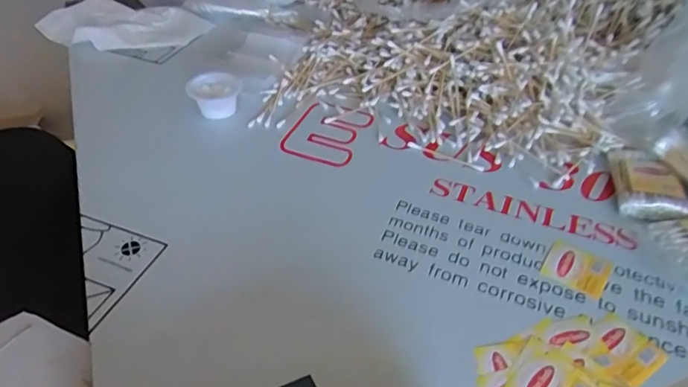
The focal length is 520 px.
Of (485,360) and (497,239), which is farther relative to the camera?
(497,239)

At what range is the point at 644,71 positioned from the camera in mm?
513

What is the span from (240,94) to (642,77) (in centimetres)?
40.7

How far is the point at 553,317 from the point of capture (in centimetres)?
35.7

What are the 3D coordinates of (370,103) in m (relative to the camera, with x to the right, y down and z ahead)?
(0.026, -0.090, 0.518)

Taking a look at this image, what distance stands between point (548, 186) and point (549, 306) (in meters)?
0.125

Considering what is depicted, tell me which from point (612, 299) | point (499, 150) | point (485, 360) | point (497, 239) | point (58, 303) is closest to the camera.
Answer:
point (485, 360)

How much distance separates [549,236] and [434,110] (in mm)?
172

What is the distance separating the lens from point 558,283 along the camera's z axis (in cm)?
37.4

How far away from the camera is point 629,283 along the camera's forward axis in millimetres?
378

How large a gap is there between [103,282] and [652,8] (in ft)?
1.995

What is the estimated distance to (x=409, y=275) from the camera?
1.264 ft

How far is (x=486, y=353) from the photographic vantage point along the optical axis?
33.2 cm

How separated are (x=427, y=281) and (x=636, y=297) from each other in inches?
5.85

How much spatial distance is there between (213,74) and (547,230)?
13.87 inches

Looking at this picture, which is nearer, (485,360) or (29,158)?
(485,360)

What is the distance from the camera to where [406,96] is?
52.0cm

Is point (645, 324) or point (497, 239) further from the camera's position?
point (497, 239)

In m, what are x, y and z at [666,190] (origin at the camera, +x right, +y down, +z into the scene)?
(0.262, -0.003, 0.422)

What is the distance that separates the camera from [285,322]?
0.475 m

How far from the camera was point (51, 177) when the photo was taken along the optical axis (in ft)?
1.653

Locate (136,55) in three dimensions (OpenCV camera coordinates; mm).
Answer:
(-241, -161, 602)

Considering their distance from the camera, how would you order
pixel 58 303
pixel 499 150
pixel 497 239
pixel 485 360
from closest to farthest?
pixel 485 360 → pixel 497 239 → pixel 499 150 → pixel 58 303
